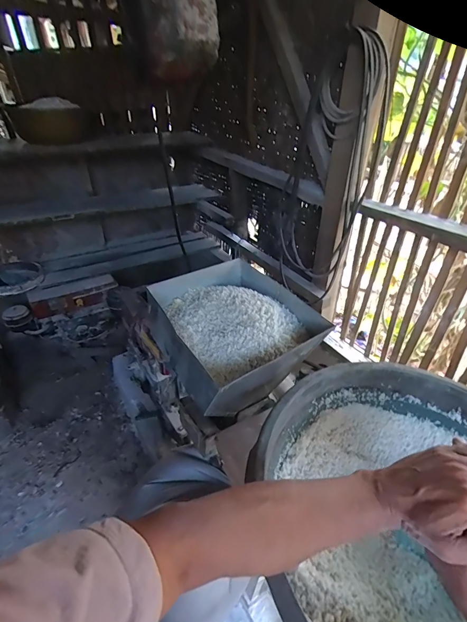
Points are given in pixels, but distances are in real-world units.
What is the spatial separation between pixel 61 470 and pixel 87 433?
19.6 cm

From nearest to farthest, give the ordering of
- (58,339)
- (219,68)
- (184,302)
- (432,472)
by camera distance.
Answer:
(432,472), (184,302), (219,68), (58,339)

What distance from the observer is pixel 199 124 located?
171.8 centimetres

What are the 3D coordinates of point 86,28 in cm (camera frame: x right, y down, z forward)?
(-58.8, -113.2, 130.2)

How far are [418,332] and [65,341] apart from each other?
5.983 ft

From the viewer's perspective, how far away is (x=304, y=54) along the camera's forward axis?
1.051 meters

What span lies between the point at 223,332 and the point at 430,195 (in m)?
0.803

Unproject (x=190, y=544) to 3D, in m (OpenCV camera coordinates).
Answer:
(-0.035, 0.191, 0.266)

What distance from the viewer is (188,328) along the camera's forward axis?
1.817ft

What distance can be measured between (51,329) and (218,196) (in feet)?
3.945

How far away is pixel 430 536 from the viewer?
0.302 metres

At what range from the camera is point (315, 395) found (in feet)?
1.713

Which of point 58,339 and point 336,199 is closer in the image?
point 336,199

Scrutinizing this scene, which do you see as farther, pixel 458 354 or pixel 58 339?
pixel 58 339

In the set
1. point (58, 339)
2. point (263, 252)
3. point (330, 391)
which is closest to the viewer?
point (330, 391)

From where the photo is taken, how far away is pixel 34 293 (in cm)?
161.7

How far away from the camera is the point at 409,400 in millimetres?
554

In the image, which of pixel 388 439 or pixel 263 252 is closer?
pixel 388 439

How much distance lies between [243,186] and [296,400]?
4.331 ft

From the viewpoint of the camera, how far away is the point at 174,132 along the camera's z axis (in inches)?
70.16

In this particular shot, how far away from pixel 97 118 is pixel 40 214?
515 millimetres

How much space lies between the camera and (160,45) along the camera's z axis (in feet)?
1.933

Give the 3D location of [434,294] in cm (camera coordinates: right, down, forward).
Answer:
(64.6, -5.2, 104.3)
